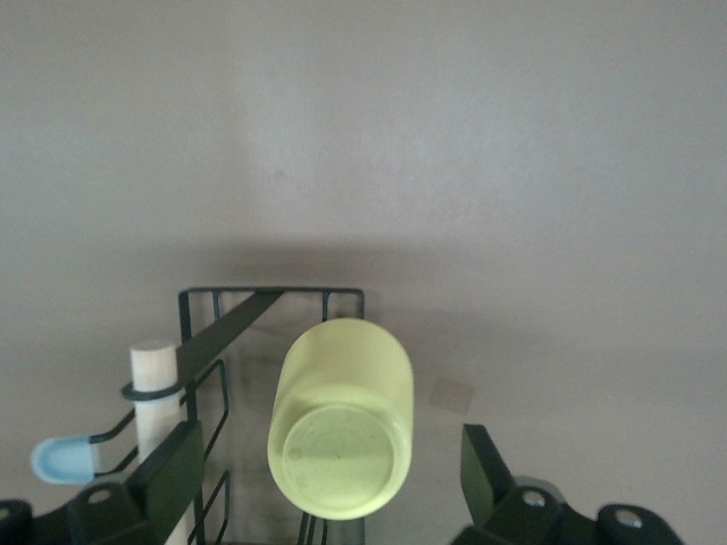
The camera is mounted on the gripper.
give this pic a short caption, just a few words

yellow cup on a dark wire rack

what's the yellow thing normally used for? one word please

drinking

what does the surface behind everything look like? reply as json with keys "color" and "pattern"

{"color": "light grey", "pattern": "plain"}

Please, the length of the yellow cup seen at (341,418)? Roughly is fine. Use a full sentence.

The real-world length of the yellow cup seen at (341,418) comes to approximately 4 in.

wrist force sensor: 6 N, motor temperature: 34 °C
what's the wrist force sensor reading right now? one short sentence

the wrist force sensor reads 6 N.

